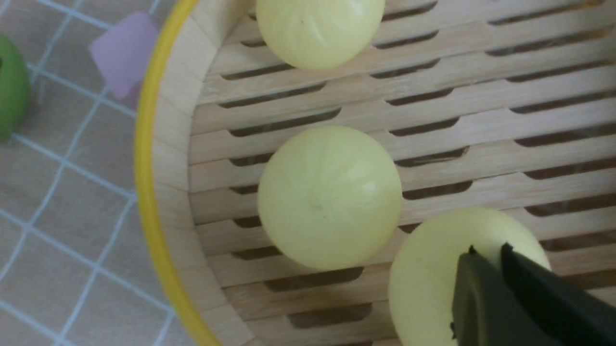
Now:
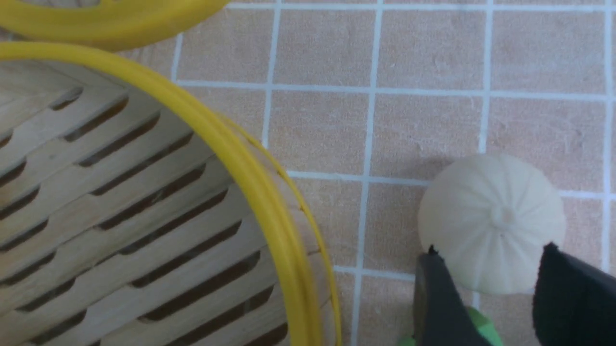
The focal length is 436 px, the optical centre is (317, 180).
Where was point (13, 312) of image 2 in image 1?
[375, 103]
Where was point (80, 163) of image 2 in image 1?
out of view
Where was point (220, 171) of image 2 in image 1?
out of view
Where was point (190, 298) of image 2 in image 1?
[565, 138]
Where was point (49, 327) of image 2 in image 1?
[410, 125]
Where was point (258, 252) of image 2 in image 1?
out of view
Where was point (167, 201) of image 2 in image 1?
[565, 46]
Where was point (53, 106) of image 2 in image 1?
out of view
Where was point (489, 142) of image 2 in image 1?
out of view
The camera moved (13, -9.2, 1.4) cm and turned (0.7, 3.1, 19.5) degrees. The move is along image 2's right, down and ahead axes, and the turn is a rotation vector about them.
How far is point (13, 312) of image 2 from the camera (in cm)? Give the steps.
Same point in image 1: (375, 103)
Lens distortion: small
Corrected for the turn = (375, 103) rotated by (-0.7, -3.1, -19.5) degrees = (324, 98)
Disparity in x = 324 - 13 = 311 px
Pixels from centre = 324 - 317 = 7 px
Depth = (focal length · move right - pixels from centre · move ahead) / disparity = (436 · 13 - 7 · 1.4) / 311 = (5668 - 9.8) / 311 = 5658.2 / 311 = 18.2 cm
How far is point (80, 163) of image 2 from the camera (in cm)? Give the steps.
Same point in image 1: out of view, so can't triangulate
Estimated depth ≈ 18.8 cm
